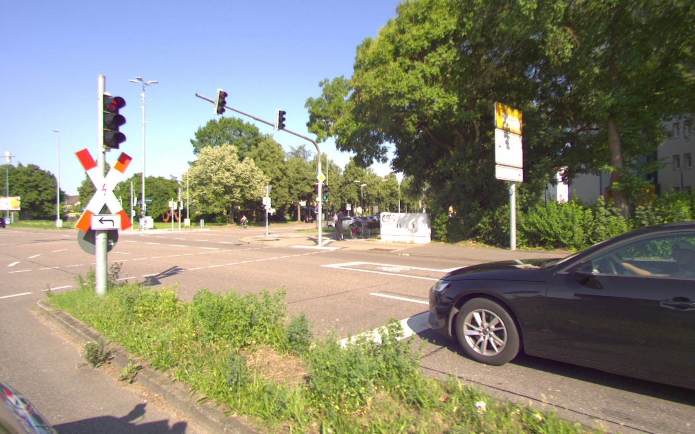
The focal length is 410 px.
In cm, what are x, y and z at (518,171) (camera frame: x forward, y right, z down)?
(1627, 683, -178)

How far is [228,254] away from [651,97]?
1711 cm

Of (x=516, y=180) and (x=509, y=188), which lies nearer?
(x=516, y=180)

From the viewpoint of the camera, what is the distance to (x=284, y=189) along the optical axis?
231ft

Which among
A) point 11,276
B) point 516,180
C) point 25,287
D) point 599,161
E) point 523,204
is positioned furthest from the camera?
point 599,161

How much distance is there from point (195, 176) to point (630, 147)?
50578mm

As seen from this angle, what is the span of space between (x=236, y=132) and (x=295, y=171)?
14.1 metres

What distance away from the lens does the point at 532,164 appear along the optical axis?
64.3ft

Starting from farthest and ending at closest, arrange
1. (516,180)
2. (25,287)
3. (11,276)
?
(516,180), (11,276), (25,287)

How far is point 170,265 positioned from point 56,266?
324 centimetres

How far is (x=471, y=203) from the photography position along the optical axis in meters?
18.2

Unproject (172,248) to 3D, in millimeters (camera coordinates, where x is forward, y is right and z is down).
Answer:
(20745, -8917, 1547)

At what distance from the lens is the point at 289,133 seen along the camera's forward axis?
1868cm

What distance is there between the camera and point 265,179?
2389 inches

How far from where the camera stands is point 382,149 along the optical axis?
65.1 feet

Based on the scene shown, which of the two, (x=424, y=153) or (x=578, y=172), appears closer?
(x=578, y=172)

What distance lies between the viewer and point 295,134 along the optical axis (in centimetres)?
1902

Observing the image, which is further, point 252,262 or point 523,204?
point 523,204

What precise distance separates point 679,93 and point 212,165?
52430mm

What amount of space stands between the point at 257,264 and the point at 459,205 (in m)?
10.8

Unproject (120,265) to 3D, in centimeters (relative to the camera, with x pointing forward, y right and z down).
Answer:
(1245, -693, 143)

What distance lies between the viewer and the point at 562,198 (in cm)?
1687

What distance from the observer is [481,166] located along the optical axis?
17.8 m
